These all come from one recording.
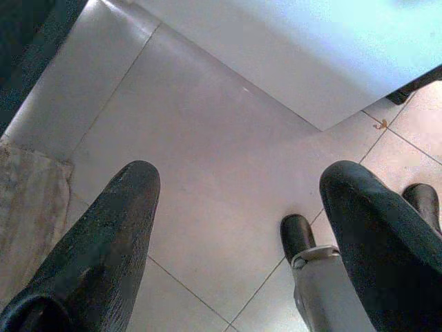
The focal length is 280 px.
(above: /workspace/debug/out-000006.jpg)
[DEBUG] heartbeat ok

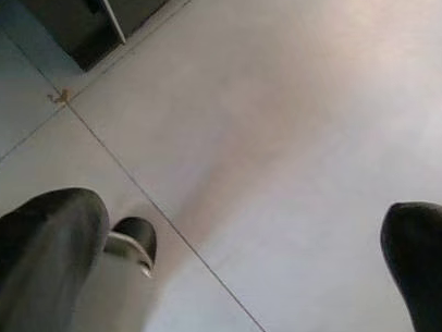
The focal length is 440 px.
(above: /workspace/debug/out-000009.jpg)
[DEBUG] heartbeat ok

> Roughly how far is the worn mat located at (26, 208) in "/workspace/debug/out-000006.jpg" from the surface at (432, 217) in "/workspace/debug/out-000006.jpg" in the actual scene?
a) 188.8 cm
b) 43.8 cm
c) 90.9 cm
c
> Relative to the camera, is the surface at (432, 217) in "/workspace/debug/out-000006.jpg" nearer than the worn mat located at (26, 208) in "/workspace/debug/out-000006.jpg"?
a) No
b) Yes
b
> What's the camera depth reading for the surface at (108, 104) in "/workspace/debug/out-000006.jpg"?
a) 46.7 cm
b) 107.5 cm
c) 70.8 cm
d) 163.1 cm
c
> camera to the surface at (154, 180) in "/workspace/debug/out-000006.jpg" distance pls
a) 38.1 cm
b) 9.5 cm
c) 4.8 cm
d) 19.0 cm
b
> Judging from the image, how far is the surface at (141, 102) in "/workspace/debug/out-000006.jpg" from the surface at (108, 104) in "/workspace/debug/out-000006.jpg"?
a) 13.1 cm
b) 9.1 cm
b
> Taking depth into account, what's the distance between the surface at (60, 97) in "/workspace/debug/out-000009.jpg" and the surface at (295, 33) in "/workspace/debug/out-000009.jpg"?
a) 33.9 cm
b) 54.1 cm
a
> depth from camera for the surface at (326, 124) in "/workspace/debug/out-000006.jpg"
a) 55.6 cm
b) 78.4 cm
a
